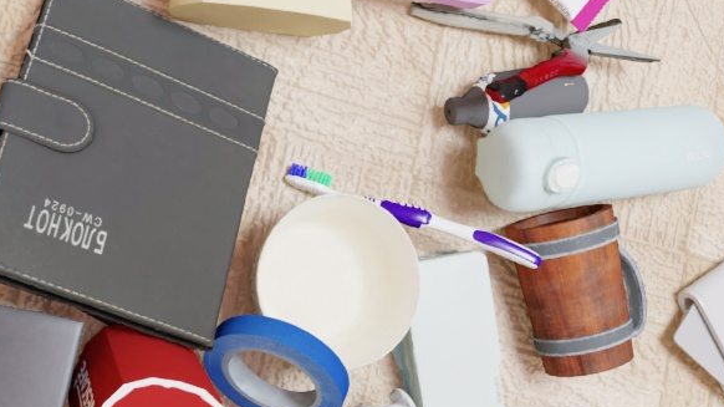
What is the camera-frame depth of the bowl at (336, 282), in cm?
76.9
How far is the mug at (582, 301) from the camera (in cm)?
84.3
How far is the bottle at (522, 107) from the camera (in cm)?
83.4
